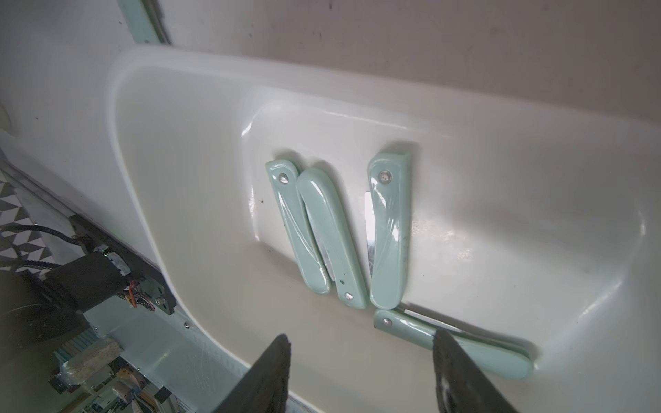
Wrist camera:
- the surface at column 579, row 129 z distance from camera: 3.5 inches.
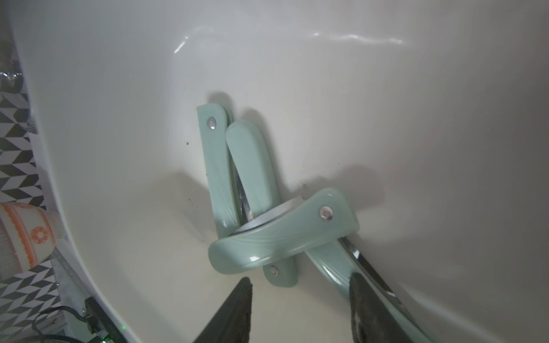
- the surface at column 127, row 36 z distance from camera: 4.1 inches.
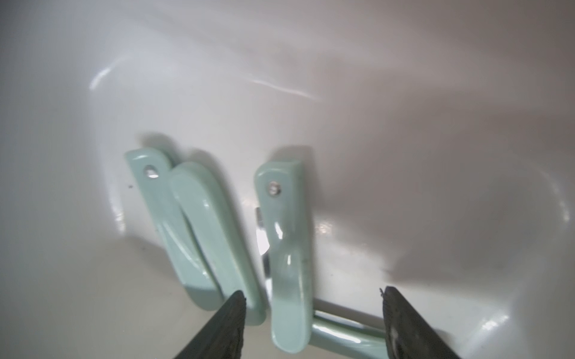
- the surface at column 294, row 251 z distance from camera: 3.8 inches.
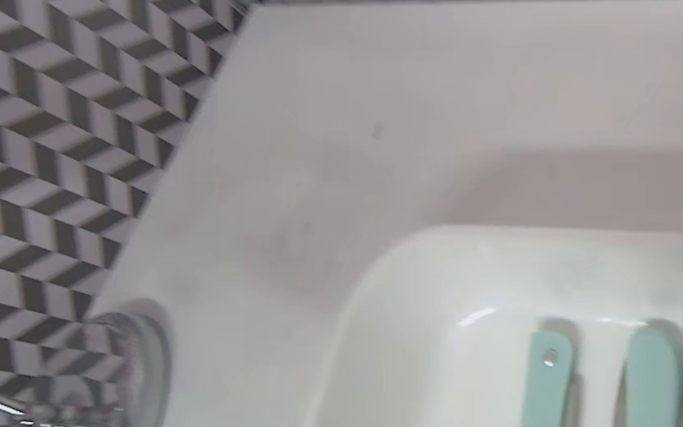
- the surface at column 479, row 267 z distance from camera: 10.0 inches.
